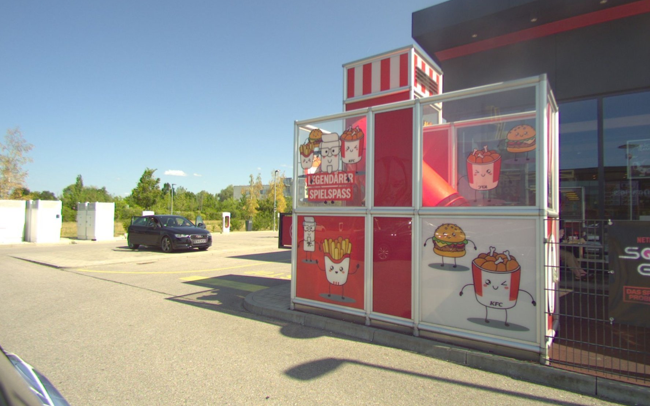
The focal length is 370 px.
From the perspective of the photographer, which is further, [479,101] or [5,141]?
[5,141]

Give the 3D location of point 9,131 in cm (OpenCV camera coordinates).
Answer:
(-2901, -638, 3392)

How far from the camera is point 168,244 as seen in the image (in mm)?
13808

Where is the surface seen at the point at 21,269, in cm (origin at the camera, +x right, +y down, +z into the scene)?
(-809, 172, 985)

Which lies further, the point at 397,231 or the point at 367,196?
the point at 367,196

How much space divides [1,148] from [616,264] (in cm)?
4445

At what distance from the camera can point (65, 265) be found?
32.3 ft

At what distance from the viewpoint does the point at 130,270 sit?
936 cm

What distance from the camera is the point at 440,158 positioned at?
3.92m

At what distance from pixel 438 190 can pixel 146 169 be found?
122 ft

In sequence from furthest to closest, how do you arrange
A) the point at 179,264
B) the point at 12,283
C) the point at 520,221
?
the point at 179,264, the point at 12,283, the point at 520,221

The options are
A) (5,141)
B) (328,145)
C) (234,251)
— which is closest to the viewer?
(328,145)

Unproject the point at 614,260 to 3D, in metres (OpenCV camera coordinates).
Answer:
(2.36, 0.45, 2.95)

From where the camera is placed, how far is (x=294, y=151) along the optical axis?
4980mm

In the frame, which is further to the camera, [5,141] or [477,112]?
[5,141]

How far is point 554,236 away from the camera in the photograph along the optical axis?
3118 millimetres

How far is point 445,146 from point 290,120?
201cm

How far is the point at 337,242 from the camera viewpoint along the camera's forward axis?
4585mm

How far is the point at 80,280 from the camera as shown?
7893 millimetres

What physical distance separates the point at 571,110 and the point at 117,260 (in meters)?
11.7

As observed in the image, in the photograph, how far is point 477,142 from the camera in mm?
4094

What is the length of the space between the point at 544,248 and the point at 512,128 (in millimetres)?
1784

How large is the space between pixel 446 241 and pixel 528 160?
1.61 m
